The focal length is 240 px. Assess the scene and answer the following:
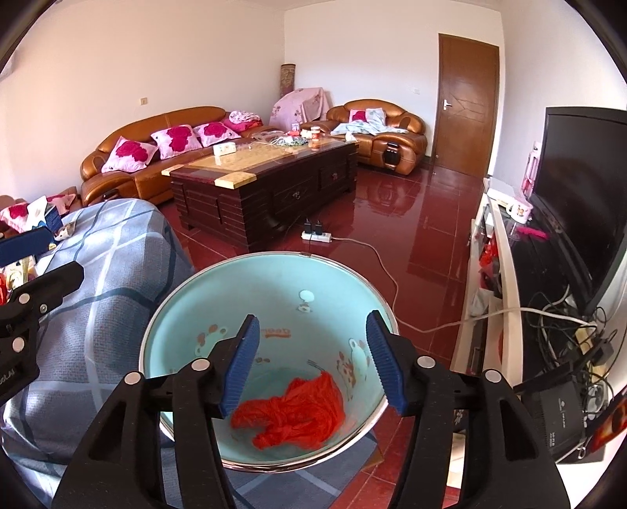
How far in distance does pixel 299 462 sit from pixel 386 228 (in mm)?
1526

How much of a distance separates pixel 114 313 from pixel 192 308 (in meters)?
0.087

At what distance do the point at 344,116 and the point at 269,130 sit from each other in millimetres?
1050

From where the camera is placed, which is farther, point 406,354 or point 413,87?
point 413,87

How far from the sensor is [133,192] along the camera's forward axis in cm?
151.4

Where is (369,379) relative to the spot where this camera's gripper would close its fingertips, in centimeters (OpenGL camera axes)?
(5.8, -8.5, -8.4)

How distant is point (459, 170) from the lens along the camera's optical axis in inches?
113.22

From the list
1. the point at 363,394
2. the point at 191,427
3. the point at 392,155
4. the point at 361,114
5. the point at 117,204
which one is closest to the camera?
the point at 191,427

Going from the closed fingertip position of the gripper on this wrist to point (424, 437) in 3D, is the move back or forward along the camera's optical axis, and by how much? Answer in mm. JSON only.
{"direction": "back", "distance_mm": 90}

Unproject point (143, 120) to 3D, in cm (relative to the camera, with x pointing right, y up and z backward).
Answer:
(-179.7, 147.0, -183.2)

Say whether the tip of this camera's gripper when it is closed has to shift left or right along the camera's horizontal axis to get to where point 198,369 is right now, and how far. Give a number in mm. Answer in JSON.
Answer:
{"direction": "left", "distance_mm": 37}

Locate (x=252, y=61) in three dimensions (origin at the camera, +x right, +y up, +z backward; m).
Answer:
(-0.891, 3.030, -2.762)

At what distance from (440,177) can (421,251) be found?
179.8 centimetres

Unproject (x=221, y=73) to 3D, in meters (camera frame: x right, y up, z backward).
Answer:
(-1.233, 2.557, -2.468)

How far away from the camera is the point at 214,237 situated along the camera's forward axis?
136.6 cm

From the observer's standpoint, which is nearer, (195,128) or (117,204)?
(117,204)

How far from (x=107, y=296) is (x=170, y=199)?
6.696 ft

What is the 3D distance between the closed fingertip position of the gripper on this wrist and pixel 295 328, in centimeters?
19.8

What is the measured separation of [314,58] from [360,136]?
2091 mm

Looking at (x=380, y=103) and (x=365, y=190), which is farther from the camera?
(x=380, y=103)

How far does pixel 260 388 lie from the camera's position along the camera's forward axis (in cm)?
33.4

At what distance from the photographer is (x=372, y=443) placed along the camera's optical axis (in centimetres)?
25.4

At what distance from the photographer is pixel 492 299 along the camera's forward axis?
1.975ft

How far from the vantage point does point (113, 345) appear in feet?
0.513

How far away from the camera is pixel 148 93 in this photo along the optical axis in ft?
6.047

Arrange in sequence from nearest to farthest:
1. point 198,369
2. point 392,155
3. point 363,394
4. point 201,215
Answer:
1. point 198,369
2. point 363,394
3. point 201,215
4. point 392,155

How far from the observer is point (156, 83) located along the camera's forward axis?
1868 millimetres
